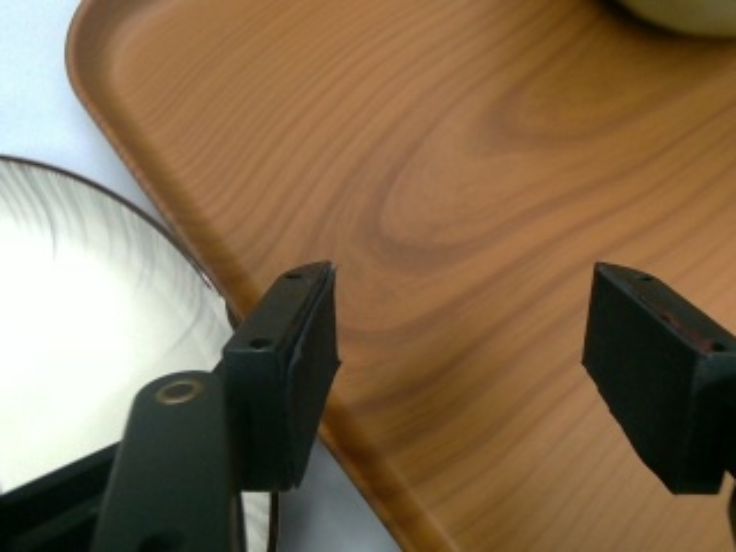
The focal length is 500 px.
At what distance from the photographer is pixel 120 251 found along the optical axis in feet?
0.475

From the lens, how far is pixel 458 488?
136 mm

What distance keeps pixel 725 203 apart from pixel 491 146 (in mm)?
76

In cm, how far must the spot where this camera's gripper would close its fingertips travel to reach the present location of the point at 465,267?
3.9

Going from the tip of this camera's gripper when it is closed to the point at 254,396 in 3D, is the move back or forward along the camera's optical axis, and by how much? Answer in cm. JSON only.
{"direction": "back", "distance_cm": 3.9}

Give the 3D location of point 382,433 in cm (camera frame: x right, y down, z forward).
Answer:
(0.4, 4.4, 14.1)

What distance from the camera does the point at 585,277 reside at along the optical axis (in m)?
0.145

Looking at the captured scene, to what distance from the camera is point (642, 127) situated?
153 millimetres

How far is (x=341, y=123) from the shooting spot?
0.163 meters

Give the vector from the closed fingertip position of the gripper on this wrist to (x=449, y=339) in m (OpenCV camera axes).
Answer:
(0.004, 0.011, 0.033)

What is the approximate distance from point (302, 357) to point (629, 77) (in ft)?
0.481

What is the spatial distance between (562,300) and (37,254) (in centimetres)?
15.5

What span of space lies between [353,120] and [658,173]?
0.099m

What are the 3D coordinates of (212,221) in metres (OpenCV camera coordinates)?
(-0.047, -0.017, 0.159)

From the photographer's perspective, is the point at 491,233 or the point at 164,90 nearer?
the point at 491,233

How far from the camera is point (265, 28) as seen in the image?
0.173 meters

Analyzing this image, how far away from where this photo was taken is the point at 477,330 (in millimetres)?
145

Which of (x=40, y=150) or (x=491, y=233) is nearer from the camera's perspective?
(x=491, y=233)

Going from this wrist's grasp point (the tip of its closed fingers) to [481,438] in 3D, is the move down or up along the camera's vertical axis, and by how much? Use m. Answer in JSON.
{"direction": "down", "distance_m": 0.038}

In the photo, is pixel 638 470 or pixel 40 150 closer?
pixel 638 470

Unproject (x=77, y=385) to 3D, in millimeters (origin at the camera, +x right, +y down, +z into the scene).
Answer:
(-82, 31, 149)

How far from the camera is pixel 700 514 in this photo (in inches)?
5.04

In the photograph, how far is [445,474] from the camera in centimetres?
13.7

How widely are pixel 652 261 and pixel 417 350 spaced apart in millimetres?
76

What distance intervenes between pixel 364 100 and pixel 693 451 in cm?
13.5
